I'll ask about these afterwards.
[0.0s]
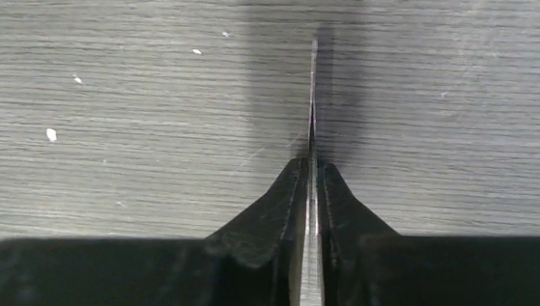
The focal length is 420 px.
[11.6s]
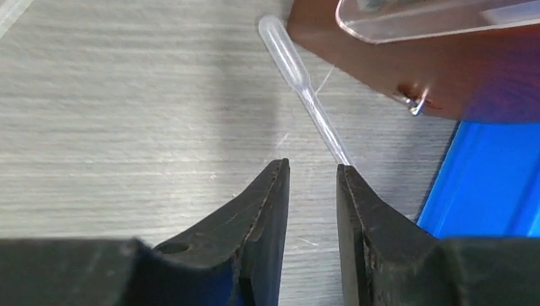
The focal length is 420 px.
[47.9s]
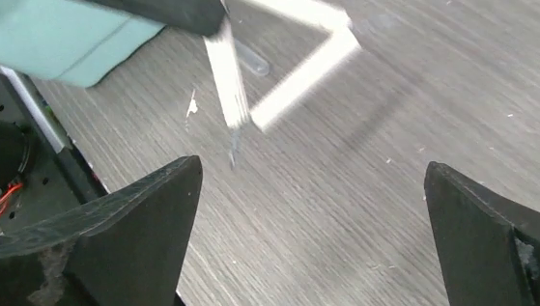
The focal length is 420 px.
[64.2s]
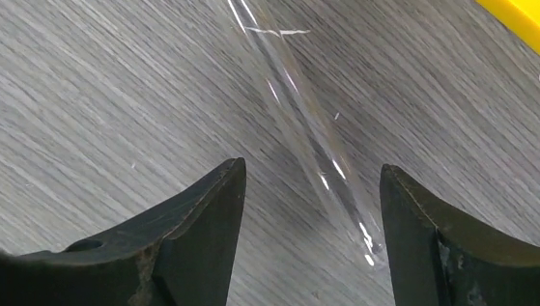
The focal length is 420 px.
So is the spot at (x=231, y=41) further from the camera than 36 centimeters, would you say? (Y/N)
N.
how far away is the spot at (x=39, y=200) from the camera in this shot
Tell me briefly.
It's 18.3 centimeters away.
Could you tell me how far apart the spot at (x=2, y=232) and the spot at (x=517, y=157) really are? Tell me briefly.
Just about 21.8 centimeters.
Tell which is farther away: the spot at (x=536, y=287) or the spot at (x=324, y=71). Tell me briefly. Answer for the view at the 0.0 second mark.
I'd go with the spot at (x=324, y=71).
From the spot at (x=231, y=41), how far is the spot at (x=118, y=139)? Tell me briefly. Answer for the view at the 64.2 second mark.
roughly 6.0 centimeters
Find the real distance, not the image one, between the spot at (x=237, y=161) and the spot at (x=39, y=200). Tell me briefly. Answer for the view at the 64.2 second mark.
It's about 9.1 centimeters.
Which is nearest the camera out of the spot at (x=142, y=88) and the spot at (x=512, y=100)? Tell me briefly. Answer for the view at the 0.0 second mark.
The spot at (x=512, y=100) is the nearer one.
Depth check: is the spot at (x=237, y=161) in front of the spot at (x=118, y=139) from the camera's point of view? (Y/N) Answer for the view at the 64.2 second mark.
Y.
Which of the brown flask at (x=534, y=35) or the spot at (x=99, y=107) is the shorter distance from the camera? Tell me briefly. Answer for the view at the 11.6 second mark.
The brown flask at (x=534, y=35), by the look of it.
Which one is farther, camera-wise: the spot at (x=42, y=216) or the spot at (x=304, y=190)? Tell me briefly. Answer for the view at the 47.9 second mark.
It would be the spot at (x=42, y=216).
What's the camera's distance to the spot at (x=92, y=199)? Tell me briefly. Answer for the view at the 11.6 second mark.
It's 22.3 centimeters away.
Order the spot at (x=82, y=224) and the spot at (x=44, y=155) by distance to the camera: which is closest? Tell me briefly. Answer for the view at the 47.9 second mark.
The spot at (x=82, y=224) is closer.
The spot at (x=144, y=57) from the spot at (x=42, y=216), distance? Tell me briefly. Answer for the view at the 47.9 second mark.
It comes to 15.7 centimeters.
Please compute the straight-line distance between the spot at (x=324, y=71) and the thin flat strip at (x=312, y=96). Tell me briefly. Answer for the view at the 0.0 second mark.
It's about 1.0 centimeters.
